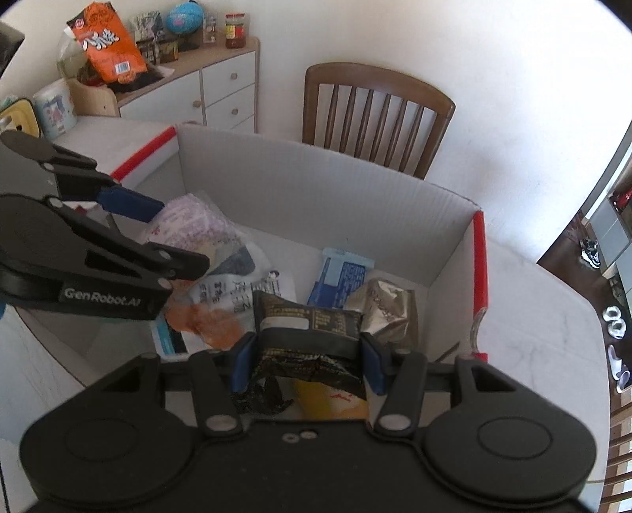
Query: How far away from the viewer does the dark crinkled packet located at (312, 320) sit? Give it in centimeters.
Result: 13
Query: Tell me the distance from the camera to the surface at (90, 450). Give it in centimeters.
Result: 4
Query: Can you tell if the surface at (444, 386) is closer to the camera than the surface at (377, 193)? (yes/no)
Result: Yes.
